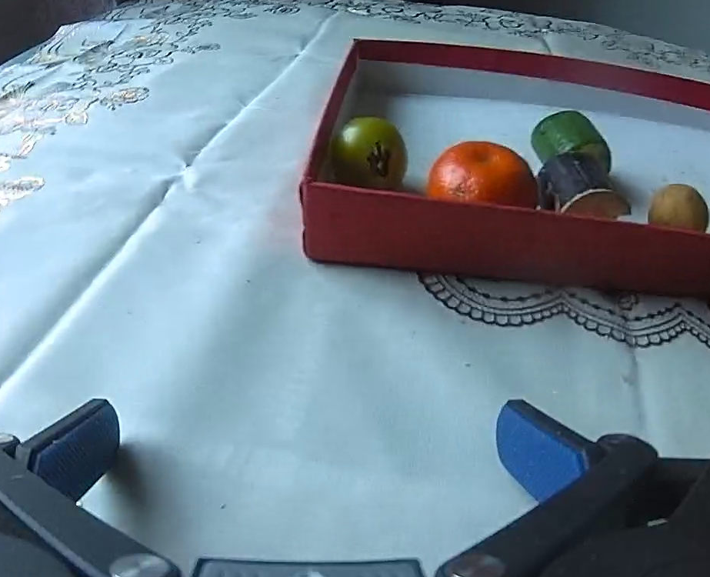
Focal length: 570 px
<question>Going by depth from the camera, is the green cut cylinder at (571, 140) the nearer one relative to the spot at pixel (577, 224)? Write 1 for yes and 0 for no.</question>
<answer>0</answer>
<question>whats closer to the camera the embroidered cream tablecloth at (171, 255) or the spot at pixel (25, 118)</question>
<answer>The embroidered cream tablecloth at (171, 255)</answer>
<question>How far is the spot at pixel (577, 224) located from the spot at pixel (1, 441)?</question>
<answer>18.5 centimeters</answer>
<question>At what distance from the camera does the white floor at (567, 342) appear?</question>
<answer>19.2 centimeters</answer>
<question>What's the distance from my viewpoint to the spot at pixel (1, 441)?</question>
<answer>9.1 centimeters</answer>
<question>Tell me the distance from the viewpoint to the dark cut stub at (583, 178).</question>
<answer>21.2 centimeters</answer>
